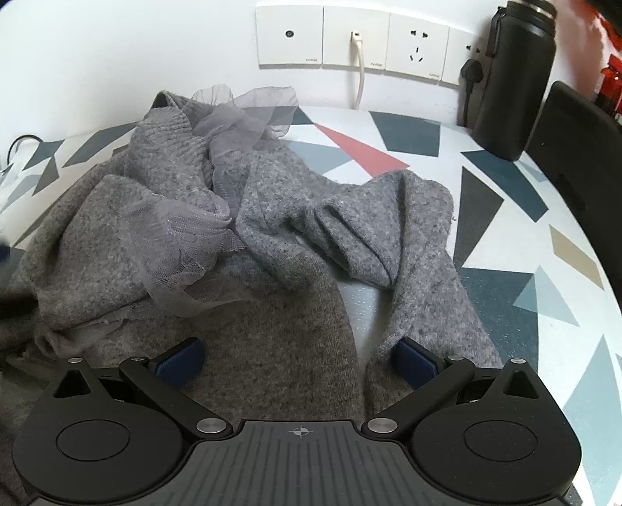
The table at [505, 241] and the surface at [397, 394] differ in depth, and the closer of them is the surface at [397, 394].
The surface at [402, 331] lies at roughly twelve centimetres from the camera.
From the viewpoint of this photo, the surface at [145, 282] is fourteen centimetres away.
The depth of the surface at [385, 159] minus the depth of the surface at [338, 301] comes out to thirteen centimetres.
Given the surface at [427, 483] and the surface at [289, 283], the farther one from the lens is the surface at [289, 283].
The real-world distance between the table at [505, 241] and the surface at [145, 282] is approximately twenty-seven centimetres.
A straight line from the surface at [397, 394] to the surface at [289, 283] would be eight centimetres long.
